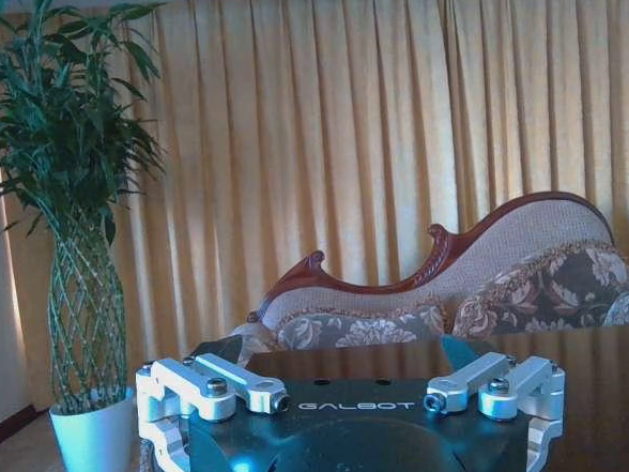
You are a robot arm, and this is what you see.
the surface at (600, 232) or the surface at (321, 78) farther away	The surface at (321, 78)
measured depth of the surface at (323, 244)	2.45 m
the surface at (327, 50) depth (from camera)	2.43 m
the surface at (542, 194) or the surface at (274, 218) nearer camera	The surface at (542, 194)
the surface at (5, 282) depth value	2.44 m
